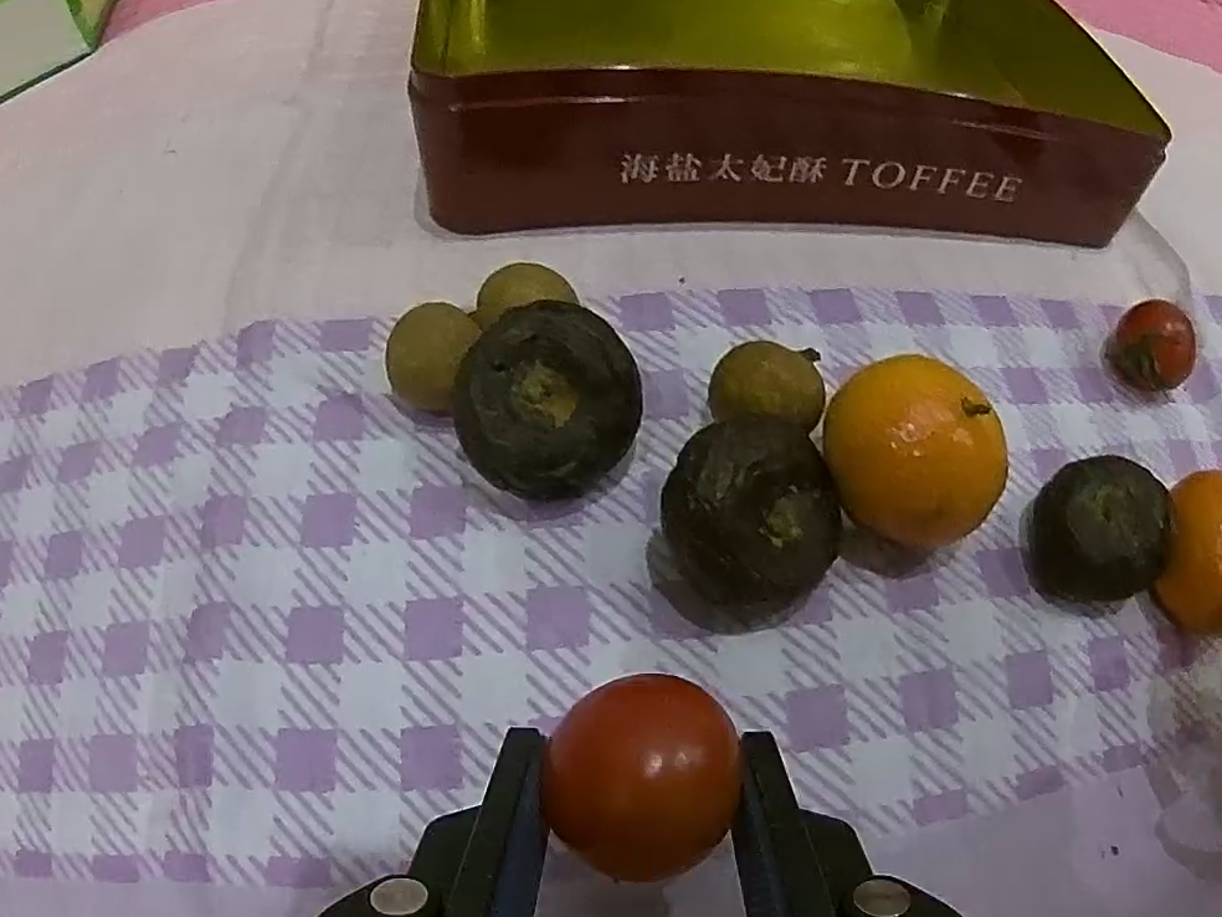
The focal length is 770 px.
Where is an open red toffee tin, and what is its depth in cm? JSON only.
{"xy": [782, 170], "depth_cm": 18.6}
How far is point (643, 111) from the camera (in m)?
0.17
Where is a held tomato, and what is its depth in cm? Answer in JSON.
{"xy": [638, 777], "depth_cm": 10.1}
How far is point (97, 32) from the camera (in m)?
0.26
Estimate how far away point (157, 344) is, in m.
0.18
